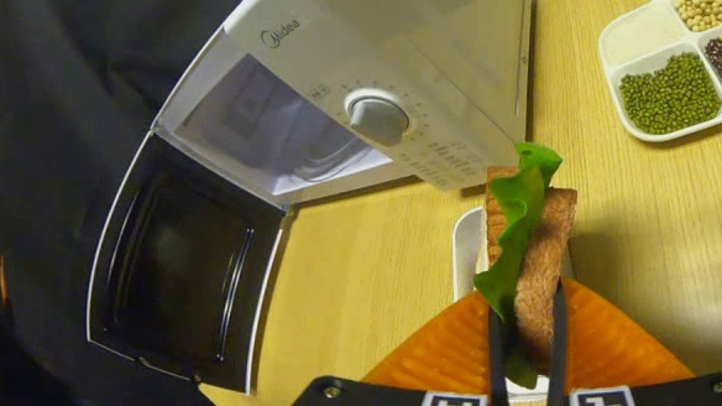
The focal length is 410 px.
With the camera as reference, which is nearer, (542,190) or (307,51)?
(542,190)

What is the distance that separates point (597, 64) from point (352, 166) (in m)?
0.28

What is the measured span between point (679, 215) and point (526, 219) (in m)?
0.13

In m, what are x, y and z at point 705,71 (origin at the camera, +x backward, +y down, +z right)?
(-0.177, -0.094, 0.228)

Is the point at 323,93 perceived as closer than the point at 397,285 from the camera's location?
Yes

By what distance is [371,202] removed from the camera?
44.8cm

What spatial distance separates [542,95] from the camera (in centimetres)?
30.3

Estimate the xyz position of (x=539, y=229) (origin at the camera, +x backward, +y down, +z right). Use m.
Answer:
(-0.138, 0.013, 0.066)

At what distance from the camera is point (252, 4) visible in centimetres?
19.4

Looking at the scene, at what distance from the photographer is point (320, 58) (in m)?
0.22

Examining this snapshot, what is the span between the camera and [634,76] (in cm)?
22.5

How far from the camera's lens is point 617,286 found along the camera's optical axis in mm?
200

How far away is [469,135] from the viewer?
24.8 centimetres

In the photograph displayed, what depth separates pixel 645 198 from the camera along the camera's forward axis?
202mm

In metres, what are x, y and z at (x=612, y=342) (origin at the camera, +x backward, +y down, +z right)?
(-0.093, 0.051, 0.066)

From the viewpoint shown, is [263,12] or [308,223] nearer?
[263,12]

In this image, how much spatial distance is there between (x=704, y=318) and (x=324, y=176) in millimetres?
411

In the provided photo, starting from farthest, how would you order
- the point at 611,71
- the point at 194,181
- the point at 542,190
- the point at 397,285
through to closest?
the point at 194,181 → the point at 397,285 → the point at 611,71 → the point at 542,190

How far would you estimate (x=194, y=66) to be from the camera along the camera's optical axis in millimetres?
314

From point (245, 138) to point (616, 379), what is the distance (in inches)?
21.34

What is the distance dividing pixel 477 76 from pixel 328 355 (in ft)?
1.16

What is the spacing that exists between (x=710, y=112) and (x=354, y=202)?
0.38 meters

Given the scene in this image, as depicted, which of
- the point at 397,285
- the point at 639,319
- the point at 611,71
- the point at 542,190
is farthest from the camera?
the point at 397,285
